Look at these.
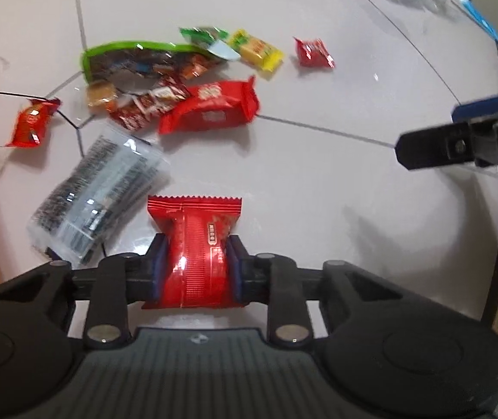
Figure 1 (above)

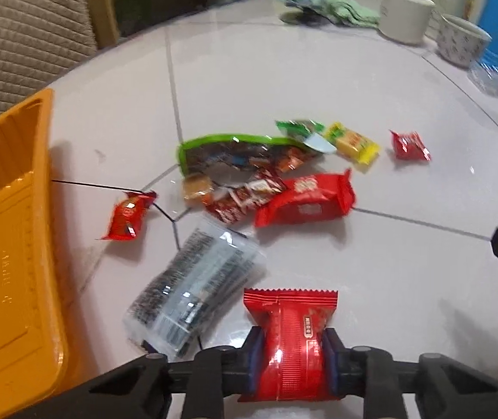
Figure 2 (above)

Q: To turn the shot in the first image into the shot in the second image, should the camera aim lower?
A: no
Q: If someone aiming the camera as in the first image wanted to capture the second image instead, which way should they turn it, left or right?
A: left
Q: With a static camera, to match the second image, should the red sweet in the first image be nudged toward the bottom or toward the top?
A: toward the bottom
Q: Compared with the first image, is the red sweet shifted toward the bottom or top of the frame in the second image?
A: bottom
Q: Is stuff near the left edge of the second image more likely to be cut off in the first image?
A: yes
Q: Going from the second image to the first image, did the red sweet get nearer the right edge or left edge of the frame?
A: left edge
